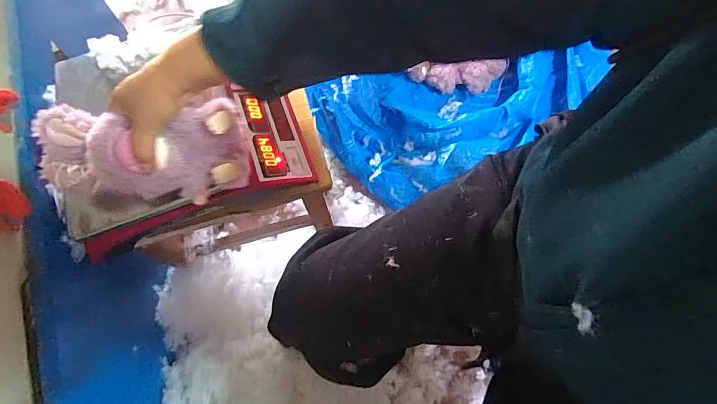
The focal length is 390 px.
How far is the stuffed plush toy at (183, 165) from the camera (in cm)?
43.8
